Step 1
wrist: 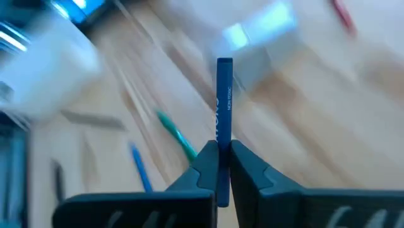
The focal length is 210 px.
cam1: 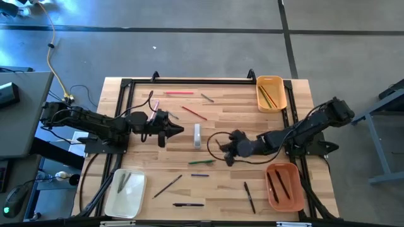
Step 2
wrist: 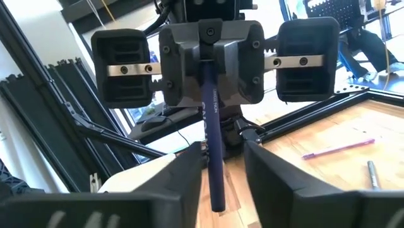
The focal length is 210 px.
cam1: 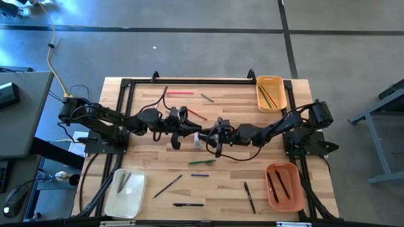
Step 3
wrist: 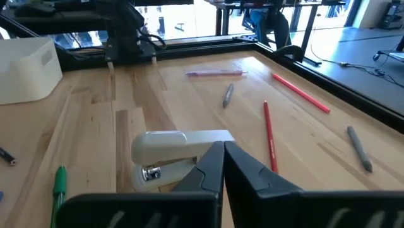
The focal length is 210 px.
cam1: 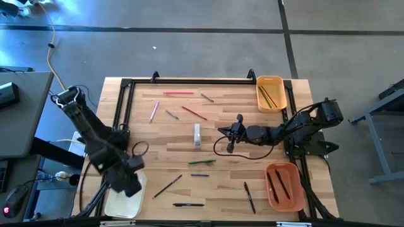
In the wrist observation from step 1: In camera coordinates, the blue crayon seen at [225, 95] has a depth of 0.09 m.
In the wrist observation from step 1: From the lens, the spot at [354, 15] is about 0.24 m away.
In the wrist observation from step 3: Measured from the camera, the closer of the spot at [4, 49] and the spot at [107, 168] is the spot at [107, 168].
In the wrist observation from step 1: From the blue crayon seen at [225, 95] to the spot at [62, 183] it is 0.34 m.
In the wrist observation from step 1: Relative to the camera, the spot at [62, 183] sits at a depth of 0.31 m.
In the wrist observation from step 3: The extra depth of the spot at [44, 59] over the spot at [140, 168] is 0.14 m.
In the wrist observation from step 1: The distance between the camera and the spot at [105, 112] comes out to 0.35 m.
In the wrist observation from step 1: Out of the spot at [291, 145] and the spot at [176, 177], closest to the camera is the spot at [291, 145].
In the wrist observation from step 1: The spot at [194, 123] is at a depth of 0.26 m.
